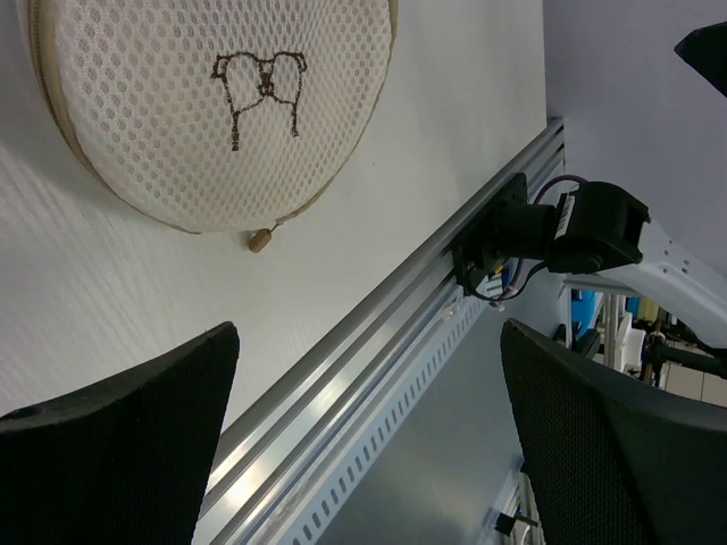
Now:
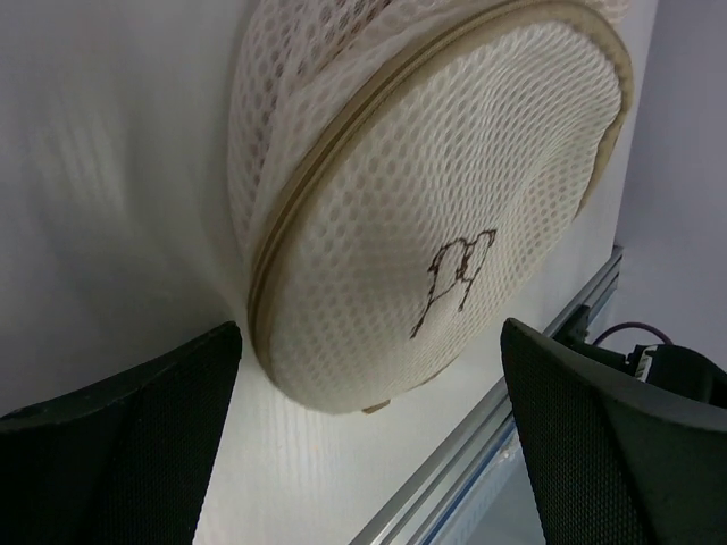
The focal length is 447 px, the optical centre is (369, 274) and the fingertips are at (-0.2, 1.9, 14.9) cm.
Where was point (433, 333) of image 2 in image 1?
[266, 152]
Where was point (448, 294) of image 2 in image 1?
[258, 108]
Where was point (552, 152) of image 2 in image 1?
out of view
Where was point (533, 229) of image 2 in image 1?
[359, 64]
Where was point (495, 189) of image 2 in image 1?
[274, 7]
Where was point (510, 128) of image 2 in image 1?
out of view
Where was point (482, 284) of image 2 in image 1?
[313, 111]
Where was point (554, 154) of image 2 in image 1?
out of view
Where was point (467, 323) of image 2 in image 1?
[313, 150]
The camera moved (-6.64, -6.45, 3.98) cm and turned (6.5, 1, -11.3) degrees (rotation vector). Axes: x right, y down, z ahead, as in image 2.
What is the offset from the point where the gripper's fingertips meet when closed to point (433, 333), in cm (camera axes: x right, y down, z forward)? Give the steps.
Match in image 1: (266, 152)
Lens distortion: small
Corrected for the turn = (266, 152) rotated by (-6.5, -1, 11.3) degrees = (281, 186)
Parallax in x = 281 − 433 = -152 px
Pixels from centre = 281 − 369 = -88 px
Depth = (focal length × move right − pixels from centre × move ahead) / parallax = (447 × (-6.64) − (-88) × 3.98) / (-152) = (-2968.08 − (-350.24)) / (-152) = -2617.84 / (-152) = 17.2 cm
Right of the camera = (x − centre x) × depth / focal length = (433 − 369) × 17.2 / 447 = 2.5 cm
Down from the camera = (y − centre y) × depth / focal length = (333 − 274) × 17.2 / 447 = 2.3 cm
Offset = (right, down, depth) − fingertips = (2.5, 2.3, 17.2) − (-0.2, 1.9, 14.9) = (2.7, 0.4, 2.3) cm
If I closed now, would that point be between the fingertips? no
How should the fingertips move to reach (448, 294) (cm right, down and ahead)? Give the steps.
Match in image 1: (258, 108)
Lens distortion: small
Corrected for the turn = (258, 108) rotated by (-6.5, -1, 11.3) degrees = (283, 144)
Parallax in x = 283 − 448 = -165 px
Pixels from centre = 283 − 369 = -86 px
Depth = (focal length × move right − pixels from centre × move ahead) / parallax = (447 × (-6.64) − (-86) × 3.98) / (-165) = (-2968.08 − (-342.28)) / (-165) = -2625.8 / (-165) = 15.9 cm
Right of the camera = (x − centre x) × depth / focal length = (448 − 369) × 15.9 / 447 = 2.8 cm
Down from the camera = (y − centre y) × depth / focal length = (294 − 274) × 15.9 / 447 = 0.7 cm
Offset = (right, down, depth) − fingertips = (2.8, 0.7, 15.9) − (-0.2, 1.9, 14.9) = (3.0, -1.2, 1.0) cm
If I closed now, would that point be between the fingertips? maybe
